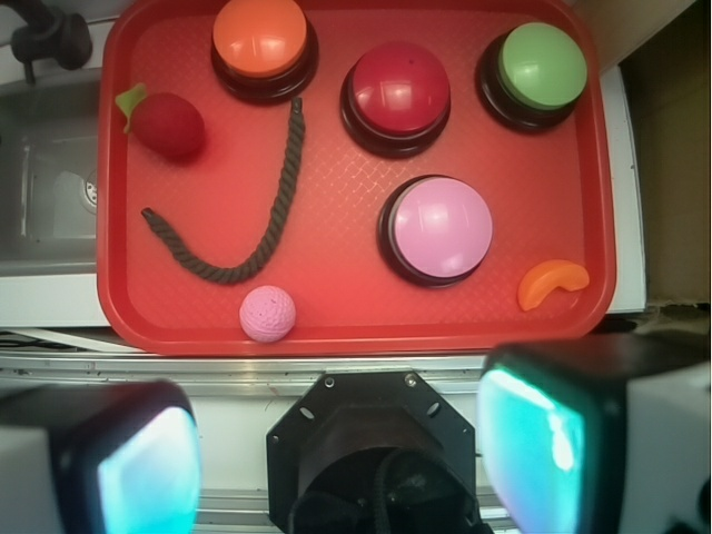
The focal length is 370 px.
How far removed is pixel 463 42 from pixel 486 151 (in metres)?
0.10

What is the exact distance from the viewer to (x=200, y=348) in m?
0.28

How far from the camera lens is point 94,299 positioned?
0.928ft

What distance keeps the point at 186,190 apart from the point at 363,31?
0.659 ft

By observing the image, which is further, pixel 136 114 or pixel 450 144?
pixel 450 144

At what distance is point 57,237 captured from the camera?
0.937 feet

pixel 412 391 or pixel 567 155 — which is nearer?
pixel 412 391

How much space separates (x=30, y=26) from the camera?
24.2cm

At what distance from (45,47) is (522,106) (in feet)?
1.24

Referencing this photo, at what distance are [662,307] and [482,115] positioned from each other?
0.24 m

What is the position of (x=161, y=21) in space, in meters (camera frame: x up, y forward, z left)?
(0.212, 0.292, 0.149)

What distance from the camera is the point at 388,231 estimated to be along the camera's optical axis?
27.5 centimetres

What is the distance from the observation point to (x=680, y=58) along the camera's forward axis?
26.6cm

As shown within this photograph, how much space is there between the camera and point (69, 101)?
0.29 meters

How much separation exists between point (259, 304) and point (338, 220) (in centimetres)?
9.3

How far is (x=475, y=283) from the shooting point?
30.2 cm

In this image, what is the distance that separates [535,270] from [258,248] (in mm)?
227

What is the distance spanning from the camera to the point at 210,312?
0.942 feet

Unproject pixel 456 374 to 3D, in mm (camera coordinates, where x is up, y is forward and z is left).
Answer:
(-82, 293, -96)

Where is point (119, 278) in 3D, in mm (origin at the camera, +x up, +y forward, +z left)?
(-5, 276, 168)
